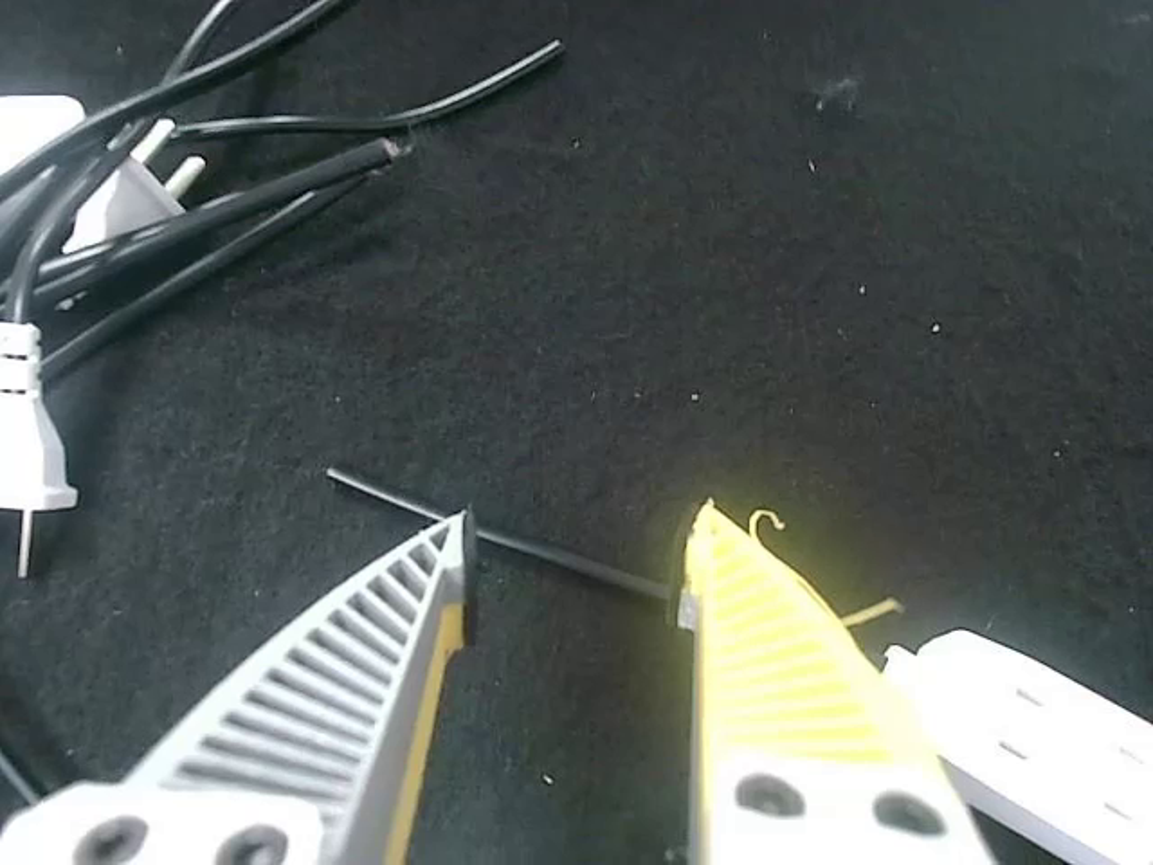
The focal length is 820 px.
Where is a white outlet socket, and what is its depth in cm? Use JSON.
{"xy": [1031, 723], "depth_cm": 16.5}
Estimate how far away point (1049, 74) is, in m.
0.290
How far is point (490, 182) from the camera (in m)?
0.242
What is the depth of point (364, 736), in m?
0.084
